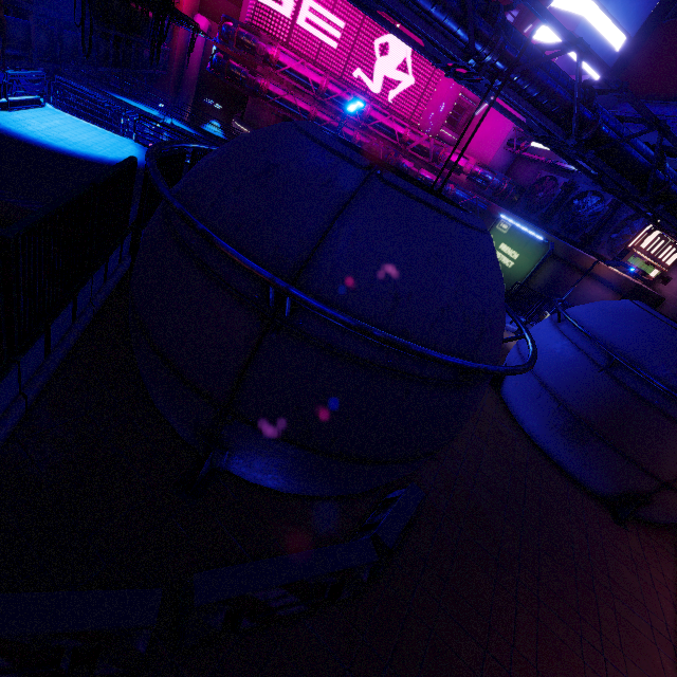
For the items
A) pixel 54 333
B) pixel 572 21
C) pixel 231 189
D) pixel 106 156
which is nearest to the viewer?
pixel 231 189

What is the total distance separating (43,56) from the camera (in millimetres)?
17266

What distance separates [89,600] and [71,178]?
1175 centimetres

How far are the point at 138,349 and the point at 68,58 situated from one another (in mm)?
24549

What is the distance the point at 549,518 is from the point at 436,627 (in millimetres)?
5069

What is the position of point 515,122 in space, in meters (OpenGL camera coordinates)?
(7.18, 8.77, -13.72)

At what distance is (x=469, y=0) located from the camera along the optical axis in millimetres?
9406

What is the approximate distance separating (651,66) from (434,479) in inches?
1873

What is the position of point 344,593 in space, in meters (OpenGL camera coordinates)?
(0.08, -3.62, -4.80)

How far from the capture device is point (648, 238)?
1986 centimetres

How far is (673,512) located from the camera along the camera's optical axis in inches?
384

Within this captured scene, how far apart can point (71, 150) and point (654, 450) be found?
2051 cm

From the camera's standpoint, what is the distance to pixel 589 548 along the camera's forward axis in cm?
842

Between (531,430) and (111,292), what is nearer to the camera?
(111,292)

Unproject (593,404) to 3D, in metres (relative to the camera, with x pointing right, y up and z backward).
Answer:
(7.47, -1.93, -9.90)

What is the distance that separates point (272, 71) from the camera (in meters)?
31.6

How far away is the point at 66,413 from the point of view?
17.6ft

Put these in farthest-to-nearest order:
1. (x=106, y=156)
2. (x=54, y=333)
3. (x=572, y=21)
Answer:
(x=572, y=21), (x=106, y=156), (x=54, y=333)

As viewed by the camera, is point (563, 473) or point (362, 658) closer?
point (362, 658)

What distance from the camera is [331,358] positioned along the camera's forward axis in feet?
13.8

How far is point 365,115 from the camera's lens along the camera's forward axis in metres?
35.1

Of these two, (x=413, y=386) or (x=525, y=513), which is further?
(x=525, y=513)

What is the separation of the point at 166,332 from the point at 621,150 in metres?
17.1
